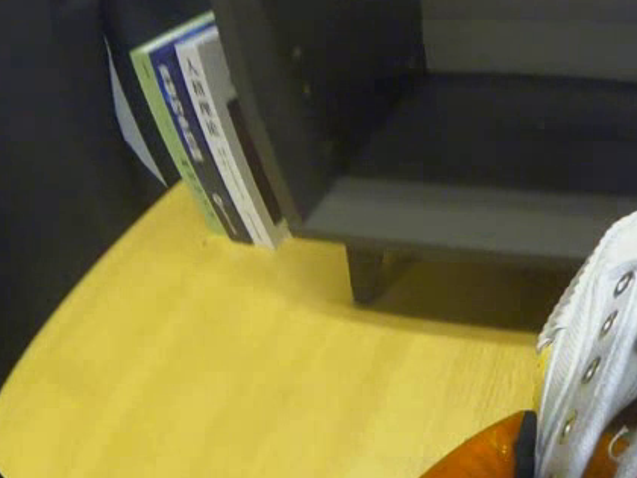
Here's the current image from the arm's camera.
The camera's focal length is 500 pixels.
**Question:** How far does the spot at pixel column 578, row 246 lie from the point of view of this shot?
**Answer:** about 10.5 inches

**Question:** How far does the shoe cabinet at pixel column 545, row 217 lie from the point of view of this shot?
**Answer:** about 11.7 inches

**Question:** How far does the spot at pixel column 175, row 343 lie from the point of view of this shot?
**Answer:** about 19.0 inches

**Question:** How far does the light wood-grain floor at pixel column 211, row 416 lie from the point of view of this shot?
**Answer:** about 15.8 inches

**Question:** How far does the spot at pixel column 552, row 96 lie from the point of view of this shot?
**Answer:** about 16.7 inches

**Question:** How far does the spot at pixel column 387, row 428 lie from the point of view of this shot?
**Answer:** about 13.3 inches

